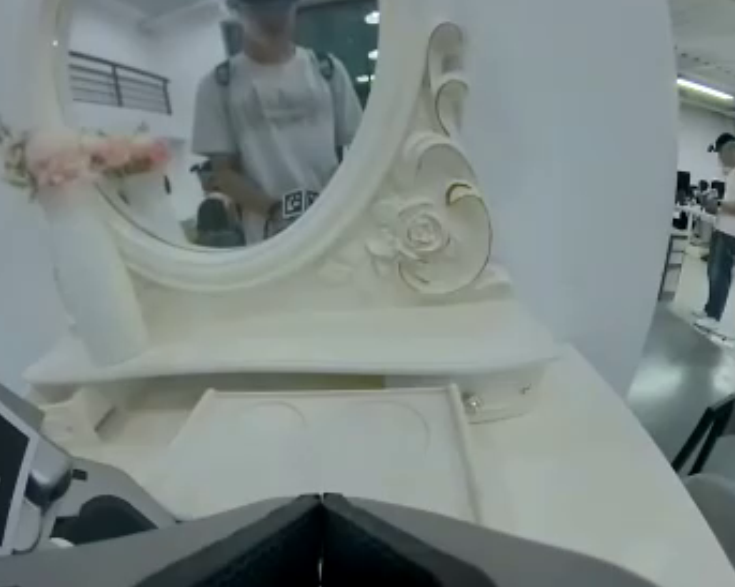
From the viewpoint of this photo, the spot at (361,367) is twelve inches away.
Relative to the camera, the spot at (588,185) sits at a depth of fifteen inches.
From the lens, the spot at (146,354) is about fourteen inches away.
The camera sees the spot at (523,412) at a depth of thirteen inches.
